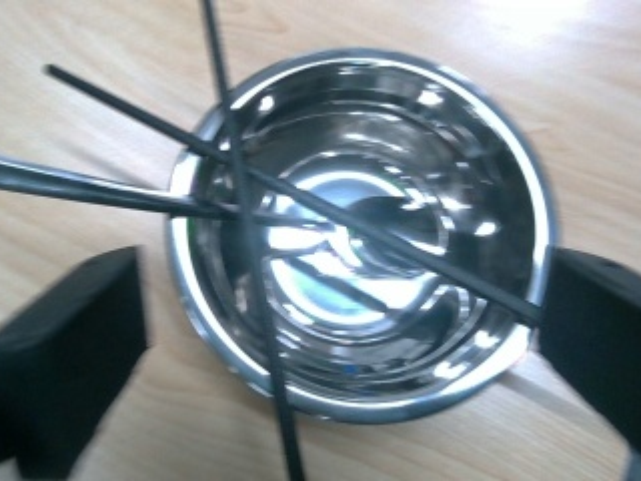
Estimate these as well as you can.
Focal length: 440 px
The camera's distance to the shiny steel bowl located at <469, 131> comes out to 17.5 centimeters.
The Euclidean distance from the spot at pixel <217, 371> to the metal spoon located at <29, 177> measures 10.5 centimeters.
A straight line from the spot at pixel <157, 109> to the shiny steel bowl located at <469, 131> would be 14.8 centimeters long.
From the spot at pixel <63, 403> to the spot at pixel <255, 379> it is 8.2 centimeters.
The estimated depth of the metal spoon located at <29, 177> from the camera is 11.9 centimeters.
